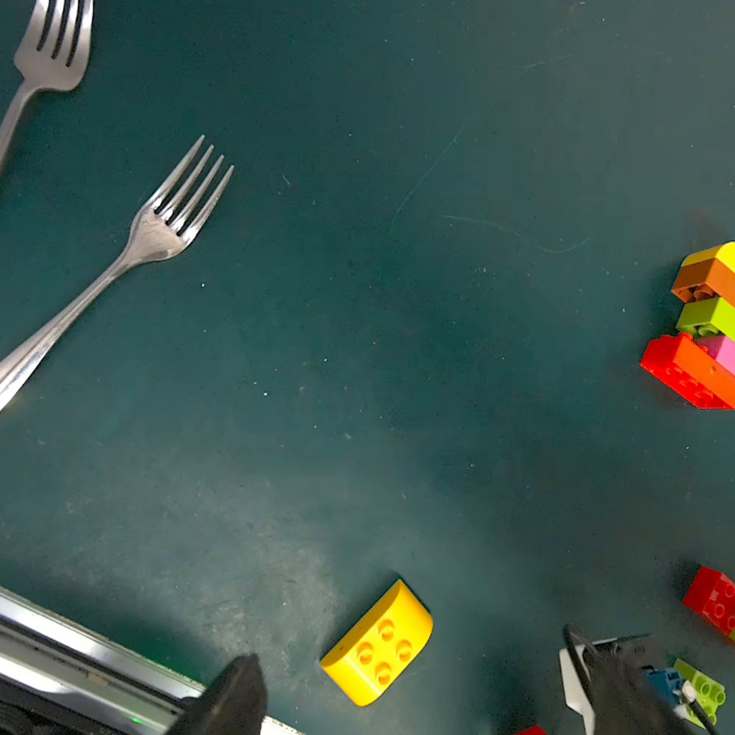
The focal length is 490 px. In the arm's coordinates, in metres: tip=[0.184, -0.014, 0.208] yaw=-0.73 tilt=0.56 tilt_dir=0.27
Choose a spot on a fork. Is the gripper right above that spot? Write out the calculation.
Fork: at (169, 221)
Going straight down, the gripper lands at: (324, 504)
Offset right in the picture ≈ -0.079 m
Offset up in the picture ≈ 0.142 m
Picture right, in the arm's axes = (cos(yaw), sin(yaw)) = (cos(-0.73), sin(-0.73)) = (0.745, -0.667)
Picture up, in the arm's axes = (-sin(yaw), cos(yaw)) = (0.667, 0.745)
Move = offset right × picture right + offset up × picture up = -0.079 × (0.745, -0.667) + 0.142 × (0.667, 0.745) = (0.036, 0.158) m
Goal = tip + move = (0.184, -0.014) + (0.036, 0.158) = (0.220, 0.144) m
Length of the move = √(0.036² + 0.158²) = 0.162 m
Lined up (within 0.02 m)? 0.162 ≥ 0.02, so no
